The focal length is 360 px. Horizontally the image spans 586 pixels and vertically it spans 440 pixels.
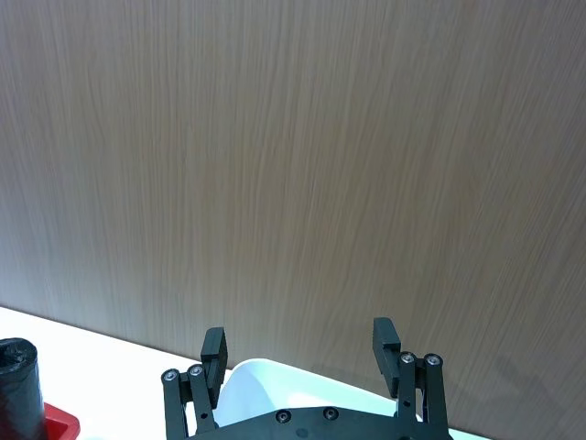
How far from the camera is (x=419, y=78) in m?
0.31

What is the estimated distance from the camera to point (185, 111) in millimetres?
372

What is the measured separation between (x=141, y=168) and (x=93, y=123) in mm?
71

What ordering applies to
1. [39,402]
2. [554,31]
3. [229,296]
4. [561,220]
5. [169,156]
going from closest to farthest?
[554,31] → [39,402] → [561,220] → [169,156] → [229,296]

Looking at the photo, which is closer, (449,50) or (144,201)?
(449,50)

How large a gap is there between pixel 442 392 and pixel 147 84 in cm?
37.4

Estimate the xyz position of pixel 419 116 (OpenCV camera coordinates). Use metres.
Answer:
(0.116, -0.094, 0.325)

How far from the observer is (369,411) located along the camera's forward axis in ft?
1.14

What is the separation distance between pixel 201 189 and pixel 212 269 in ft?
0.34

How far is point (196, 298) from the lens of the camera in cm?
47.0

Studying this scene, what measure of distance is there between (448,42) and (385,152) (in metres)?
0.10

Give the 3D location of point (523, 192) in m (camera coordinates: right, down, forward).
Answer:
(0.214, -0.025, 0.329)

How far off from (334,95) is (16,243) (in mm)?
482

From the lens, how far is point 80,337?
20.73 inches

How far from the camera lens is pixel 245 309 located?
0.46 m

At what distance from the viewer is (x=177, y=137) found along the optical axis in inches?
15.18

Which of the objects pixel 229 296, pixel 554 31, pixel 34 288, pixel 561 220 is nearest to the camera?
pixel 554 31

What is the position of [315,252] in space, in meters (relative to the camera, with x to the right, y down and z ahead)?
(0.027, 0.036, 0.404)

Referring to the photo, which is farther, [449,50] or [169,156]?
[169,156]

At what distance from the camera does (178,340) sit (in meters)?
0.51

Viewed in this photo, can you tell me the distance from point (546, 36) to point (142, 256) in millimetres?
471

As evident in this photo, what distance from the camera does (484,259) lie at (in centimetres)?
36.3

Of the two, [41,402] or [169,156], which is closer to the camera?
[41,402]
